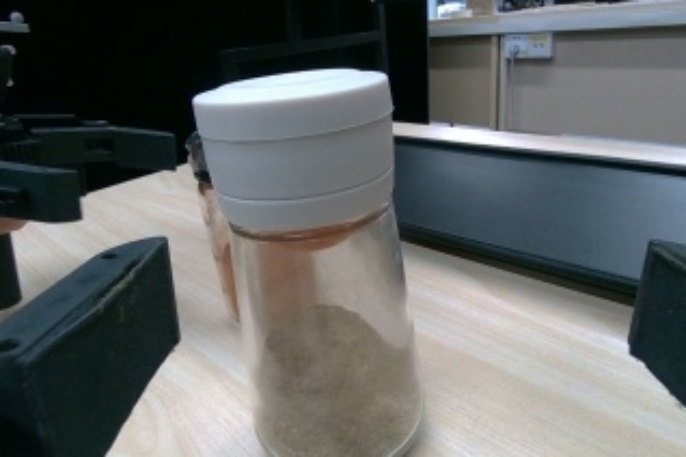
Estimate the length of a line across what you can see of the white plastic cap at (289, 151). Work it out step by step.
Physical span ≈ 5.3 cm
Opposite edges: (209, 165), (392, 135)
Span in pixels = √((392 − 209)² + (165 − 135)²) = 185 px
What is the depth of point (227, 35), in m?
1.48
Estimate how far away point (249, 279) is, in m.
0.15
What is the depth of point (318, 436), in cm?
16.8
